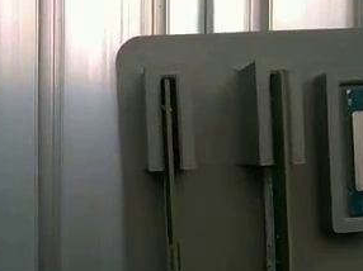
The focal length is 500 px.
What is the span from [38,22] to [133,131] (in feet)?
0.184

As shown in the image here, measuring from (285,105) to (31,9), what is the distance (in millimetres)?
101

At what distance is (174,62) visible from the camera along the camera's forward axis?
0.187 metres

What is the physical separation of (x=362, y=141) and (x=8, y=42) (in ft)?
0.442

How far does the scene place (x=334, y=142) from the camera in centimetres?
18.1

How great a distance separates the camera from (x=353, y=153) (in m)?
0.180

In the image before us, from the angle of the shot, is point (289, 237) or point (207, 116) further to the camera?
point (207, 116)

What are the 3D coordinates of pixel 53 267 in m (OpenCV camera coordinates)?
(-0.049, 0.050, 0.185)

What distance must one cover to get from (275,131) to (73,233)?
0.083 metres

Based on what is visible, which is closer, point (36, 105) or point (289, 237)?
point (289, 237)

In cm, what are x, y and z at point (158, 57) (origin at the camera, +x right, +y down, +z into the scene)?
(-0.9, -2.9, 18.7)

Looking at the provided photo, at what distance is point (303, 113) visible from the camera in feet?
0.617

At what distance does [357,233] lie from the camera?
0.625ft

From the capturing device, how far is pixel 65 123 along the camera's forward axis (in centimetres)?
18.7

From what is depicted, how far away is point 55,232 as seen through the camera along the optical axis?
0.610 feet

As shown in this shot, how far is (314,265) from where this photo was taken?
18.8 centimetres

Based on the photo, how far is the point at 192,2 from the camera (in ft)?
0.644

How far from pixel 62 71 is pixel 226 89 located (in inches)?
2.44

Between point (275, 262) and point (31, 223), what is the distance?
91 mm

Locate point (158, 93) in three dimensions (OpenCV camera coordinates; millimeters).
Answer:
(-8, -14, 167)

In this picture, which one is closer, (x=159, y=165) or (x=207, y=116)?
(x=159, y=165)
